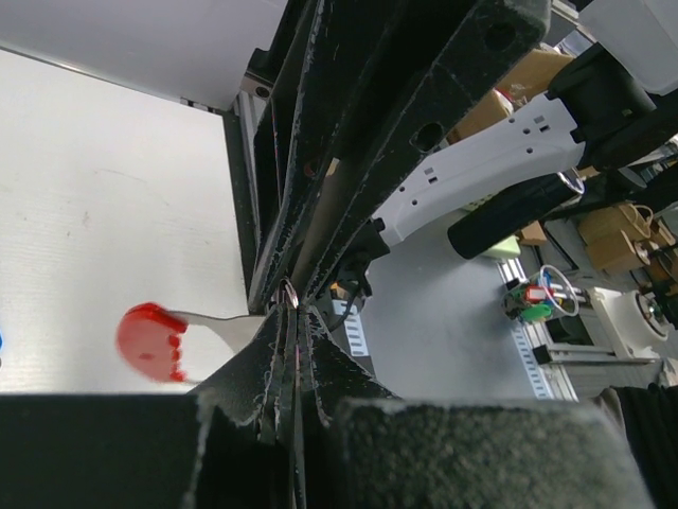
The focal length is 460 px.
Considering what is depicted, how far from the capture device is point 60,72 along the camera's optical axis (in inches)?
19.69

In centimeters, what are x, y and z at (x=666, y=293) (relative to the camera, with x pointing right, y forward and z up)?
(65.5, 96.7, -7.8)

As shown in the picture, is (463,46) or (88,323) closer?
(463,46)

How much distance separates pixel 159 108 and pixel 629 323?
959 millimetres

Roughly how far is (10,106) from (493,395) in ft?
2.309

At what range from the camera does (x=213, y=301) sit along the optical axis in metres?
0.476

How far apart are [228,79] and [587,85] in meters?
0.458

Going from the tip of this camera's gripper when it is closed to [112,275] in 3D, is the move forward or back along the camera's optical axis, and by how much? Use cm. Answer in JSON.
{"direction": "forward", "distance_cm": 27.3}

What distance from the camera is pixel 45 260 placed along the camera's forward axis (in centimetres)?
39.0

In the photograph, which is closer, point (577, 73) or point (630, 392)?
point (577, 73)

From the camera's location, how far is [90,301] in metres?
0.397

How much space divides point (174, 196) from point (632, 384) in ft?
3.533

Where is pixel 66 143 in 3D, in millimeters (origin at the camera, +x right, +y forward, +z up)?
(-287, 460, 117)

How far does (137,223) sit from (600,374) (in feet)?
2.939

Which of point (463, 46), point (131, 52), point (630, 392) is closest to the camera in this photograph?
point (463, 46)

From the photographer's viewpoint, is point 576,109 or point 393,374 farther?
point 393,374

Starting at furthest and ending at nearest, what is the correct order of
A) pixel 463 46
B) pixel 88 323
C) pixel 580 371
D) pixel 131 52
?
1. pixel 580 371
2. pixel 131 52
3. pixel 88 323
4. pixel 463 46

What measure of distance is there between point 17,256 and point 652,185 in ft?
14.244

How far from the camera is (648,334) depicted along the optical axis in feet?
3.133

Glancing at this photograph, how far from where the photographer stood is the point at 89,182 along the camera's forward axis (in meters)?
0.455

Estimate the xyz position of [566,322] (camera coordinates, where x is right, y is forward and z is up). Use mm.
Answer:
(426, 898, -129)

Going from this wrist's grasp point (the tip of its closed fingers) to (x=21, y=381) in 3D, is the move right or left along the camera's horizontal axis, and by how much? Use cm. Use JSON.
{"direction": "left", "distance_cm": 23.3}

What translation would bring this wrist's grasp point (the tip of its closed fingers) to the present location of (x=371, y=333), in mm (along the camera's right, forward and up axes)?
(54, 444, -81)

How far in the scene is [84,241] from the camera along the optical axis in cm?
42.1

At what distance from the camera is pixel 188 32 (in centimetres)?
56.6

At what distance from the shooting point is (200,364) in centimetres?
43.2

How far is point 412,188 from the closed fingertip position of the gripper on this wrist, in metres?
0.328
